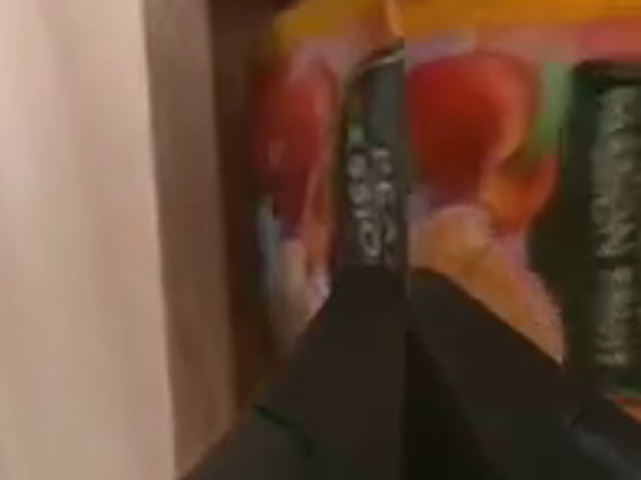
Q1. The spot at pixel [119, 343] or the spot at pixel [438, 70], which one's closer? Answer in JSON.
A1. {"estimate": "spot at pixel [438, 70]"}

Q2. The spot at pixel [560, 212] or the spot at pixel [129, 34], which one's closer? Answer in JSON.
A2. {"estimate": "spot at pixel [560, 212]"}

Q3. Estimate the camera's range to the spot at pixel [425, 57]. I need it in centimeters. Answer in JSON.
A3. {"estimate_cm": 14.4}

